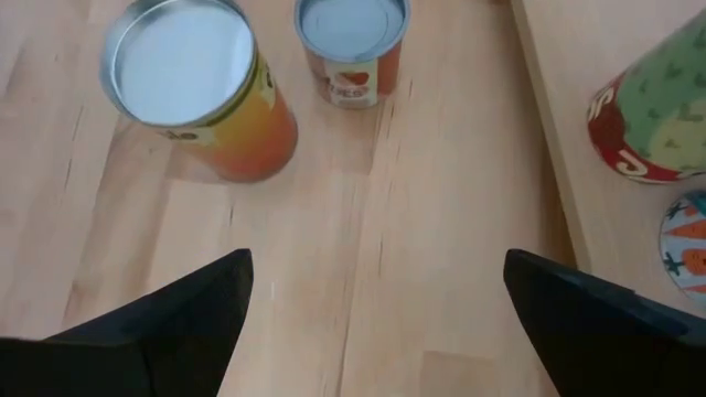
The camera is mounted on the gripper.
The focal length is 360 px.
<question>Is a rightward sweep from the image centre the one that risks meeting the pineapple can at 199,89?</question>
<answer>no</answer>
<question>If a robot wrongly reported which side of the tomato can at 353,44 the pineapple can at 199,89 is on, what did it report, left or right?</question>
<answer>right</answer>
